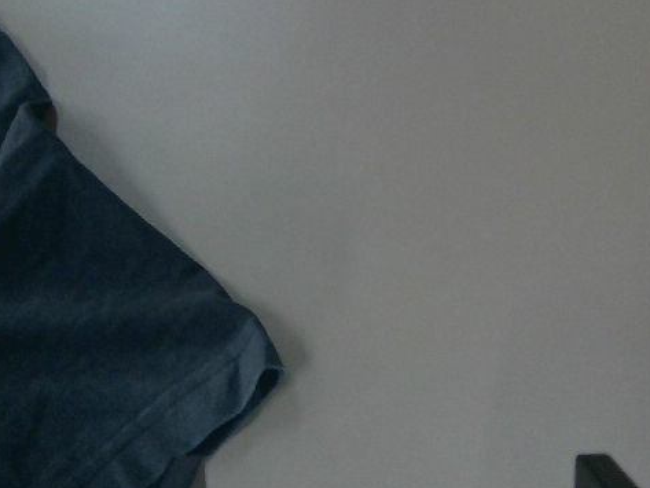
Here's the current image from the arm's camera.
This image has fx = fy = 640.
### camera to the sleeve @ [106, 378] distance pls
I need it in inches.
About 10 in.

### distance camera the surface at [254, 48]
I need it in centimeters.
About 31 cm.

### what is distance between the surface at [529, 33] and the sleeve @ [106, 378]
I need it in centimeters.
About 24 cm.

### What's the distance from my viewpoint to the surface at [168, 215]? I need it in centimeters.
About 29 cm.

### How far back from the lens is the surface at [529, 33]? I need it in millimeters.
About 291 mm.

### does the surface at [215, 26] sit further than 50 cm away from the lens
No.

